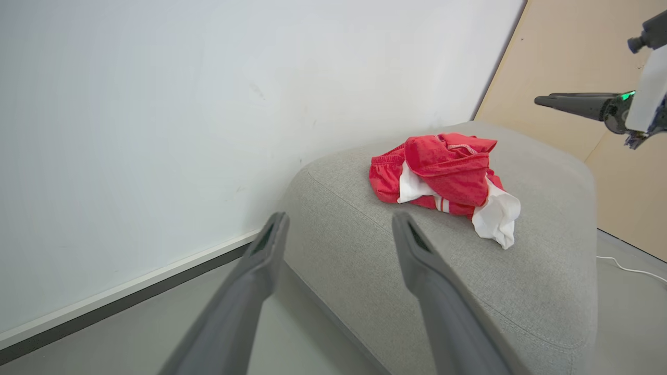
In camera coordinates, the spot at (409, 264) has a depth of 0.082 m.
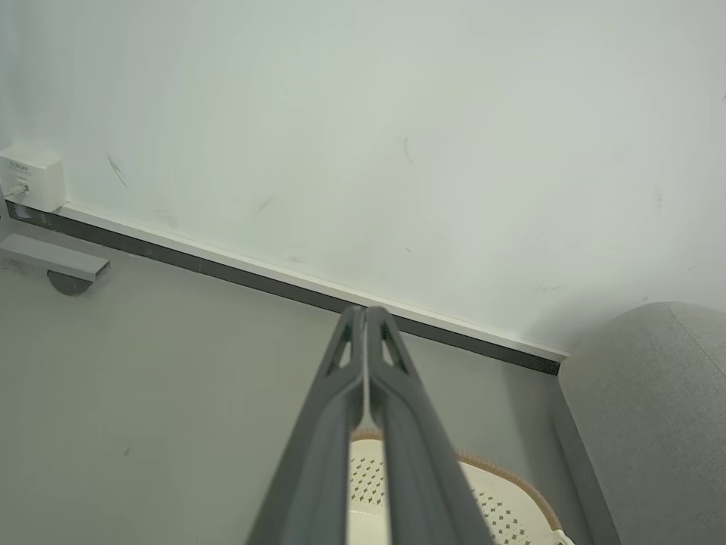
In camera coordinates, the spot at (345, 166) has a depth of 0.619 m.
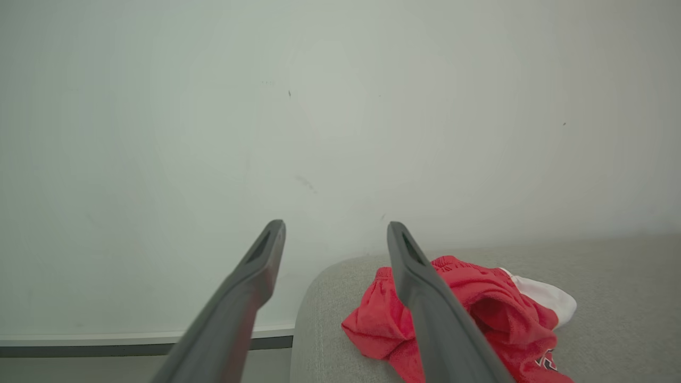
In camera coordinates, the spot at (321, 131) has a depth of 0.478 m.
